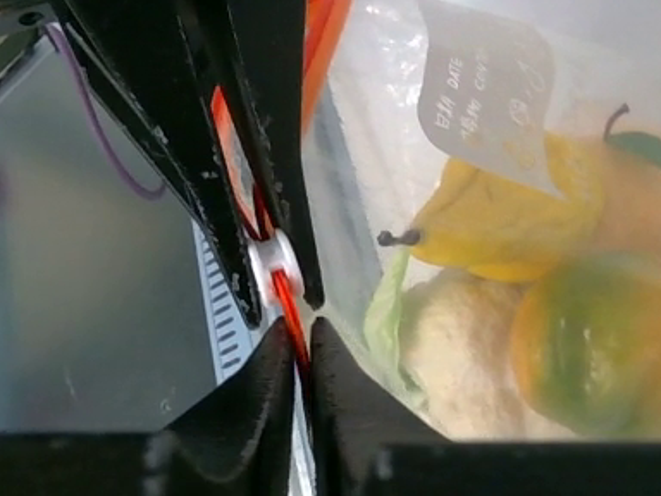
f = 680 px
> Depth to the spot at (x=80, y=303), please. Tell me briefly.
Roughly 23.7 inches.
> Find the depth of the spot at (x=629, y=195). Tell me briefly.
About 12.1 inches.
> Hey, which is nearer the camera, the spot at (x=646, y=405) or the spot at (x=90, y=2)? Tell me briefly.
The spot at (x=90, y=2).
